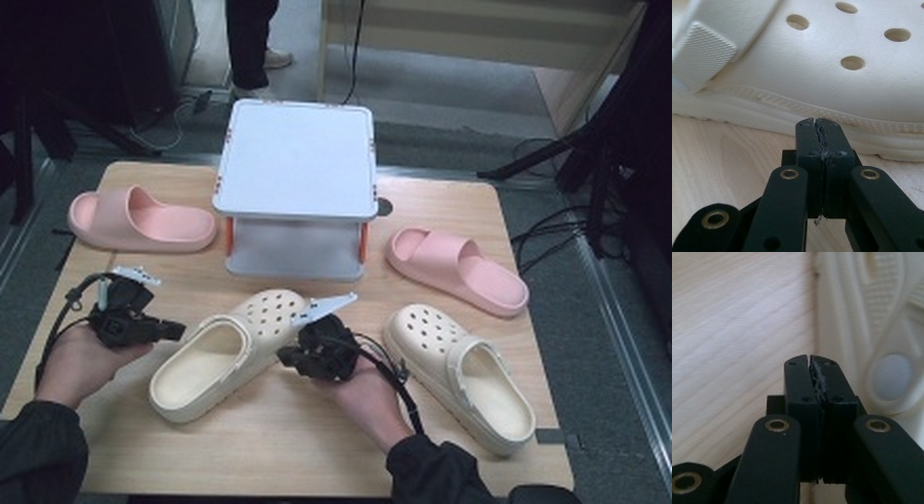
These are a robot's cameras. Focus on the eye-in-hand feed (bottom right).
closer to camera: the spot at (829, 312) or the round rivet at pixel (892, 376)? -> the round rivet at pixel (892, 376)
Say the depth of the spot at (860, 446). A rough figure will do. -> 7 cm
Of the two, the spot at (697, 465) and the spot at (867, 287), which is closest to the camera? -> the spot at (697, 465)
Which one is closer up, the spot at (849, 404) or the spot at (710, 328)? -> the spot at (849, 404)
What's the as-the-crow-flies distance from the round rivet at pixel (892, 376) to the spot at (829, 312)? A rough figure will do. -> 5 cm
